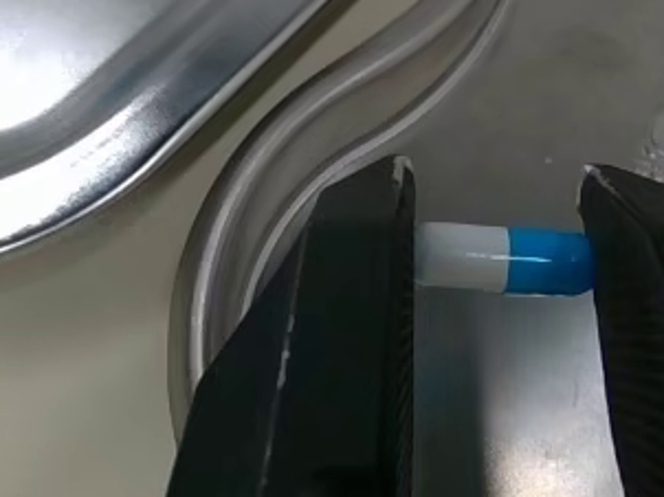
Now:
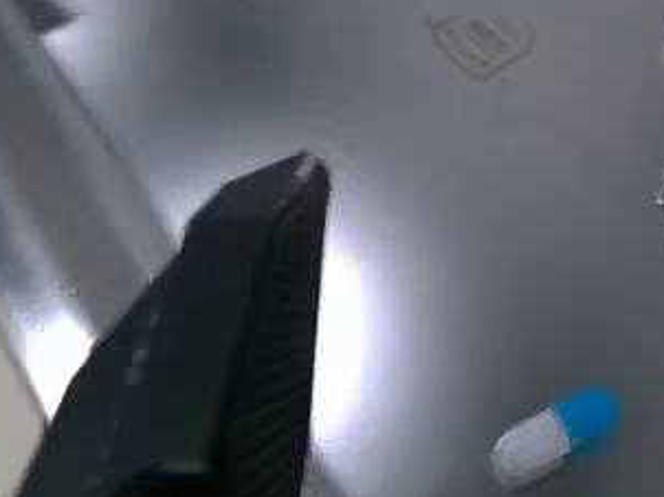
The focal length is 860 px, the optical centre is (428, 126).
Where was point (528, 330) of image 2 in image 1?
out of view
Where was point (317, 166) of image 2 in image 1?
on the gripper
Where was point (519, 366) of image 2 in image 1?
out of view
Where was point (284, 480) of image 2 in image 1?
on the gripper
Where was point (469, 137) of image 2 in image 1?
out of view
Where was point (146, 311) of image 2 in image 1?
on the gripper
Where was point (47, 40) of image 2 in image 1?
out of view
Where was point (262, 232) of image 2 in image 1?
on the gripper
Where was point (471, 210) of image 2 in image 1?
out of view
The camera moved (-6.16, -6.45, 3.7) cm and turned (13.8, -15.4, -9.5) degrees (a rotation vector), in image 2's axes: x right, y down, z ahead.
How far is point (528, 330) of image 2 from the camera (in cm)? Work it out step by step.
In image 1: out of view, so can't triangulate
Depth ≈ 15.7 cm
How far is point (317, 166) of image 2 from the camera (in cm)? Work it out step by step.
In image 1: it moves with the camera, so can't triangulate
Depth ≈ 10.4 cm
